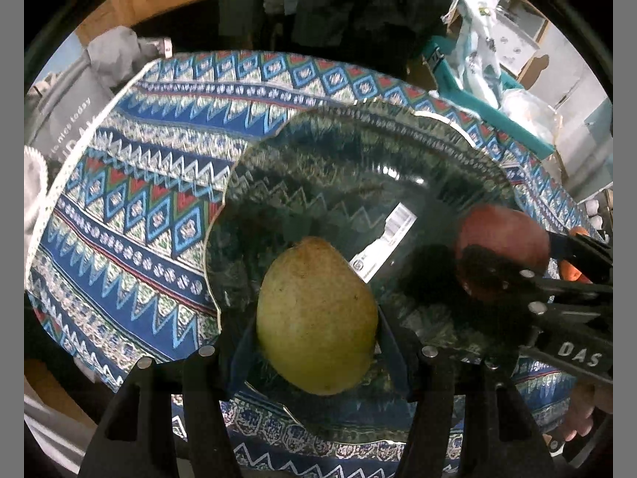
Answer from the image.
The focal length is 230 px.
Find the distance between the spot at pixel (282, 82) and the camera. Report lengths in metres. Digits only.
0.200
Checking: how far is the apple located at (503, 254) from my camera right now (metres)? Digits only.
0.088
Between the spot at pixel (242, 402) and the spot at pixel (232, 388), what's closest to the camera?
spot at pixel (232, 388)
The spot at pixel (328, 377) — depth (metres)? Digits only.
0.084
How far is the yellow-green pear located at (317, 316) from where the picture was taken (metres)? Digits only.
0.083
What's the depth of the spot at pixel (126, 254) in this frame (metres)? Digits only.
0.152
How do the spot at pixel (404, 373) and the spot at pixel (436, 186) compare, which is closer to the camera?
spot at pixel (404, 373)
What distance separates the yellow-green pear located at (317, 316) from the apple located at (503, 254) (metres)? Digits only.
0.100
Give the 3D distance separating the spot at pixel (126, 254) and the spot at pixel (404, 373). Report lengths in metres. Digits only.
0.225
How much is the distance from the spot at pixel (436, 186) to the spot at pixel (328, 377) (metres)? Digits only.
0.173
